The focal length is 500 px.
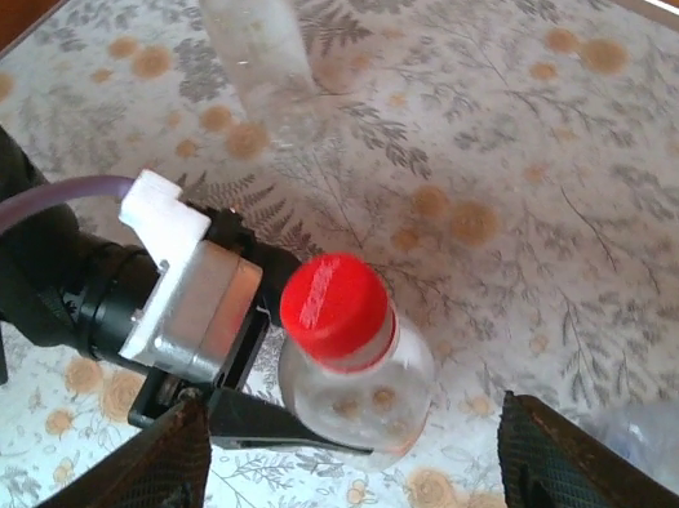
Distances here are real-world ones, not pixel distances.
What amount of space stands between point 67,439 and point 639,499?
423 mm

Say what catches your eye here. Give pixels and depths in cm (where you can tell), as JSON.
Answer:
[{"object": "small clear plastic bottle", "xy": [362, 392]}, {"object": "round red screw cap", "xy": [333, 306], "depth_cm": 14.9}, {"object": "flowery table", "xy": [550, 133], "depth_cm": 42.5}]

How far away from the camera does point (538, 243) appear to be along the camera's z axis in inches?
15.41

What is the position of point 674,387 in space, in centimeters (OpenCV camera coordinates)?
(23.3, 9.3, 34.3)

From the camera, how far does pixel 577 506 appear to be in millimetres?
65

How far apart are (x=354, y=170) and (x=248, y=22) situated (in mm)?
154

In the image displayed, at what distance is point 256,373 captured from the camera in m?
0.383

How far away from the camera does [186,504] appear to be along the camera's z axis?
8.4 centimetres

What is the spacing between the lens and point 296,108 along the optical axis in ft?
1.372

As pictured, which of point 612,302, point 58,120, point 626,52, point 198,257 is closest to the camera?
point 198,257

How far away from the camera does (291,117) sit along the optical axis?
0.429 meters

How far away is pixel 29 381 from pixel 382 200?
1.058ft

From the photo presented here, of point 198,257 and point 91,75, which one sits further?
point 91,75

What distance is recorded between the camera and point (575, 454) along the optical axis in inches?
2.62

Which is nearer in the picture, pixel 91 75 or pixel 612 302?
pixel 612 302

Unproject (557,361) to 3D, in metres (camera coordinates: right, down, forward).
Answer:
(0.157, 0.078, 0.359)

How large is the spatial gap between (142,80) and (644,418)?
52.3cm

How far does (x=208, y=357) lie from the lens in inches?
6.95
